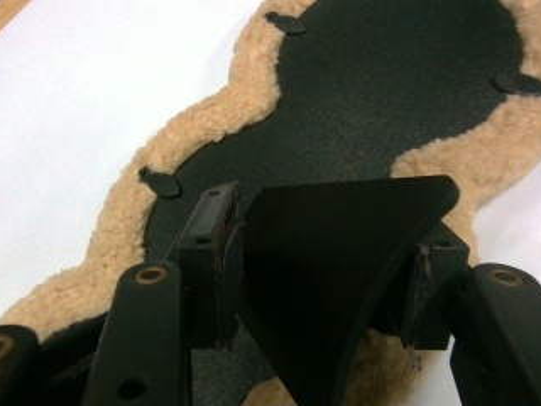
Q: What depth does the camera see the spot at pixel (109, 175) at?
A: It's roughly 18.9cm from the lens.
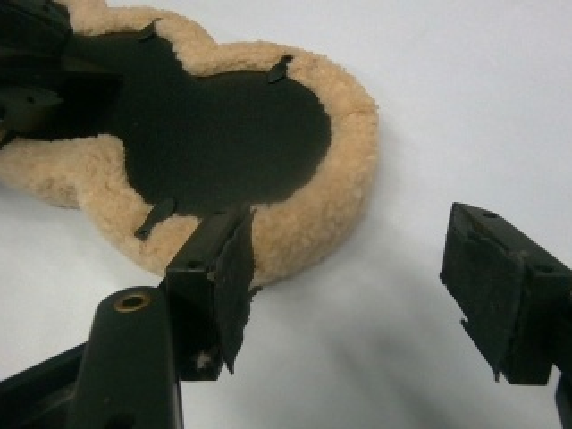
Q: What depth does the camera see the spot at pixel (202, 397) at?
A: It's roughly 13.7cm from the lens.
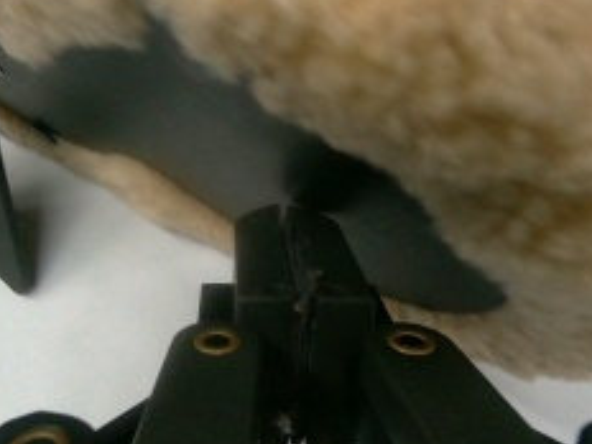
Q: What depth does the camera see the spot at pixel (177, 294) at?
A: It's roughly 15.9cm from the lens.
